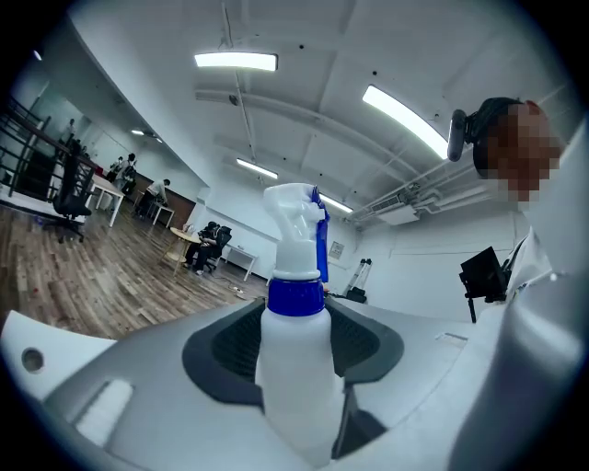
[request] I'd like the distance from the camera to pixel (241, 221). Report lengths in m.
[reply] ~4.372 meters
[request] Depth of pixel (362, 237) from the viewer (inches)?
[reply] ~175.1 inches
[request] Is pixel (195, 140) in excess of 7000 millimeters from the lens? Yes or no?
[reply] no
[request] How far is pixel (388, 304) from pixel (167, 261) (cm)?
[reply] ~452.2 centimeters
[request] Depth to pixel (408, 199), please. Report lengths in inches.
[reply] ~88.9 inches
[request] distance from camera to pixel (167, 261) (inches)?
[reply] ~83.8 inches
